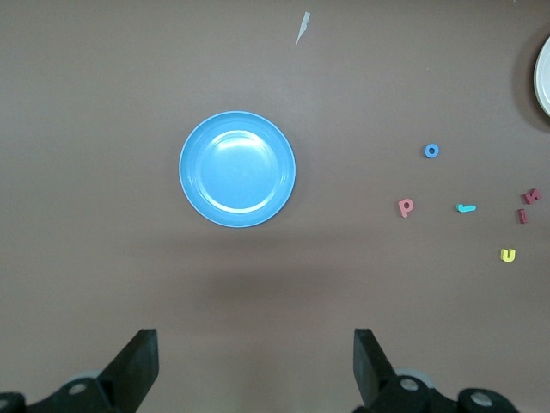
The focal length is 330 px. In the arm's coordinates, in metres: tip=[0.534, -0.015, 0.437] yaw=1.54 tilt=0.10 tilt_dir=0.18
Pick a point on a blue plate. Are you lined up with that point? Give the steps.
Blue plate: at (237, 165)
Going straight down, the gripper lands at: (266, 201)
Gap right in the image ≈ -0.050 m
Gap up in the image ≈ 0.063 m
Image right, in the arm's axes = (cos(yaw), sin(yaw)) = (cos(1.54), sin(1.54)) = (0.031, 1.000)
Image up, in the arm's axes = (-sin(yaw), cos(yaw)) = (-1.000, 0.031)
Move = gap right × image right + gap up × image up = -0.050 × (0.031, 1.000) + 0.063 × (-1.000, 0.031) = (-0.065, -0.048) m
New position = tip + move = (0.534, -0.015) + (-0.065, -0.048) = (0.469, -0.063) m
Distance to move = √((-0.065)² + (-0.048)²) = 0.081 m
Lined up (within 0.02 m)? 0.081 ≥ 0.02, so no
